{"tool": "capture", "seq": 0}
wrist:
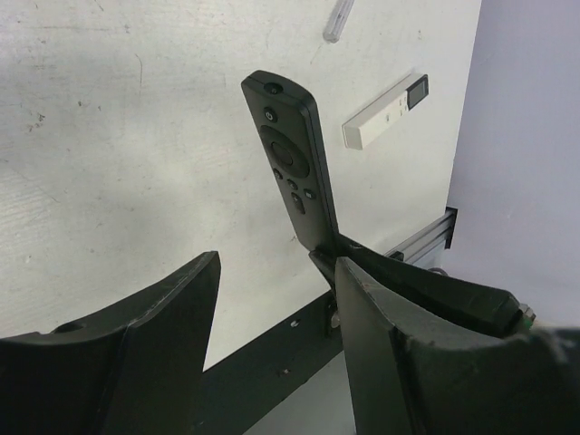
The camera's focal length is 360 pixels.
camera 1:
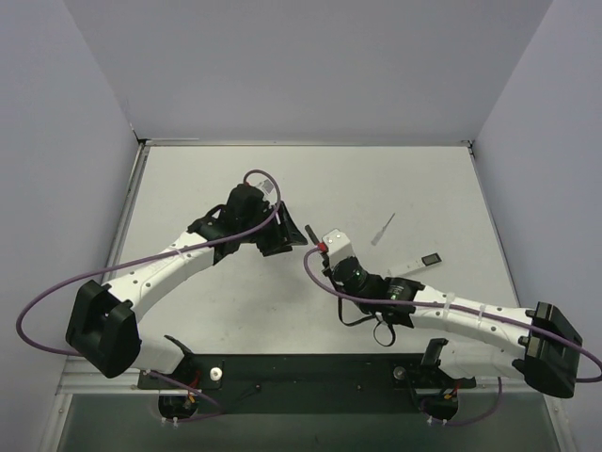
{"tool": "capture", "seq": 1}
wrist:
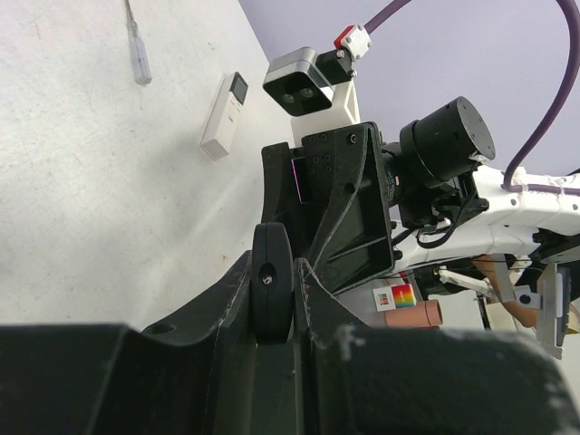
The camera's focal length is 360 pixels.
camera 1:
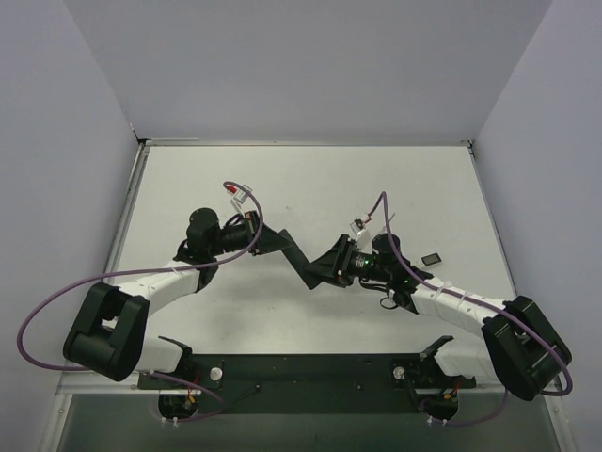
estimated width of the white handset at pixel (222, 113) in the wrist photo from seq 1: 0.036 meters
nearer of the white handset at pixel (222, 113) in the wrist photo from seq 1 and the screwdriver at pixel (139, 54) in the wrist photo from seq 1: the screwdriver
